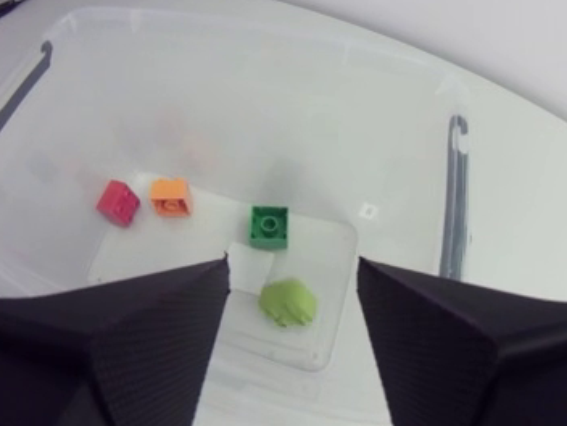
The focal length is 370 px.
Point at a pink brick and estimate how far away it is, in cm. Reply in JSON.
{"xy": [116, 202], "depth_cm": 29.4}
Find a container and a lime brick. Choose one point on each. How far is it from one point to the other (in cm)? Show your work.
Container: pixel (279, 45), depth ≈ 20.5 cm
Lime brick: pixel (287, 300), depth ≈ 26.0 cm
Difference across the image ≈ 16.9 cm
Depth difference = 26.0 - 20.5 = 5.5 cm
Straight-line distance = √(difference across the image² + depth difference²) = √(16.9² + 5.5²) = 17.8 cm
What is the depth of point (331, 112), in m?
0.230
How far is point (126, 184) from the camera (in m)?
0.336
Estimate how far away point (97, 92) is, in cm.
26.1
